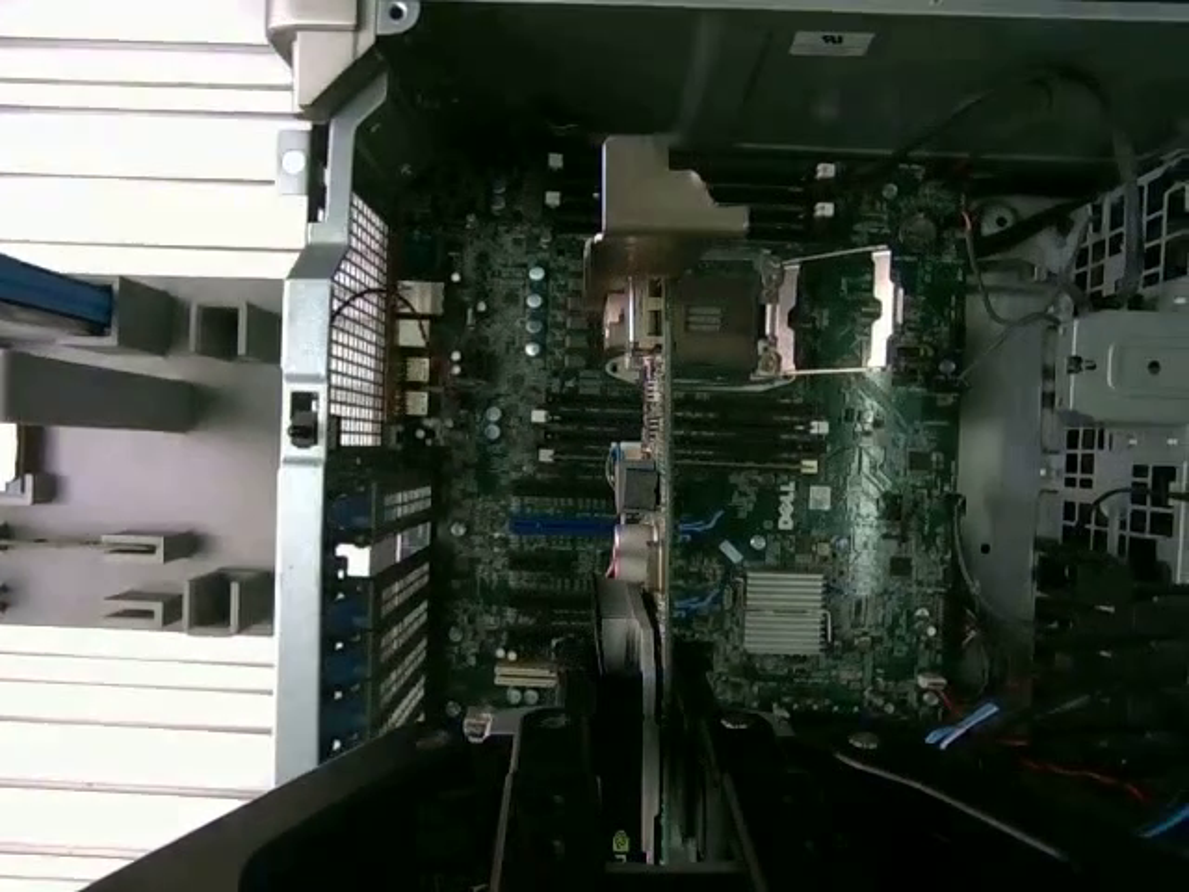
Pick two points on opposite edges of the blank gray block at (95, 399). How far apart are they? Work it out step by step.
Physical size: about 2.7 cm
Edge pixels: (92, 425), (100, 368)
Size in the image = sqrt((100 - 92)^2 + (425 - 368)^2) = 58 px
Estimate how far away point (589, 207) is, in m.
0.398
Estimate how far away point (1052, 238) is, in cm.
41.3
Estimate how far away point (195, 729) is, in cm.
42.9
